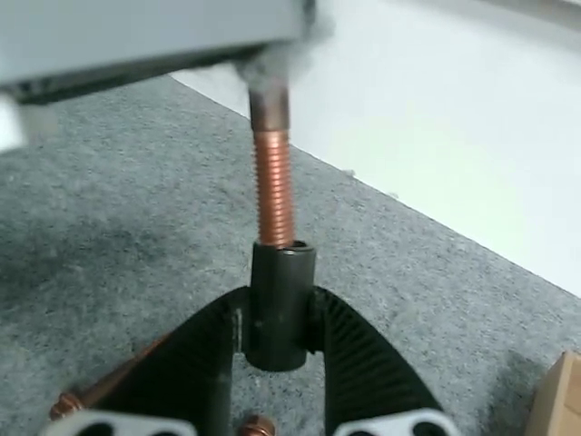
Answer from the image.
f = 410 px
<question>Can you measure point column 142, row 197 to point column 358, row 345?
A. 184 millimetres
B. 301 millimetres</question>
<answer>B</answer>
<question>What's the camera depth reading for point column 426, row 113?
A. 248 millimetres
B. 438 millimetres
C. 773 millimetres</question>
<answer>B</answer>
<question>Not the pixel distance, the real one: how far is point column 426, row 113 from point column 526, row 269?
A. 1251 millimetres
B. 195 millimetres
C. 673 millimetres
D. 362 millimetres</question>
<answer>B</answer>
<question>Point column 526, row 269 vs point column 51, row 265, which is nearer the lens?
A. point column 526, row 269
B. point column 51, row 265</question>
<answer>B</answer>
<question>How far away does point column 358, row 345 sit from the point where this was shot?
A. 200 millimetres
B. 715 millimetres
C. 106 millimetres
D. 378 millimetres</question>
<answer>C</answer>
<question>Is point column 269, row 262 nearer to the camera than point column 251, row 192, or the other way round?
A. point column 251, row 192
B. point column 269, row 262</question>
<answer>B</answer>
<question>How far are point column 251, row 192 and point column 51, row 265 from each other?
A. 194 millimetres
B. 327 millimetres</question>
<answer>A</answer>
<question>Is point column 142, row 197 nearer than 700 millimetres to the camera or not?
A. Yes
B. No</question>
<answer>A</answer>
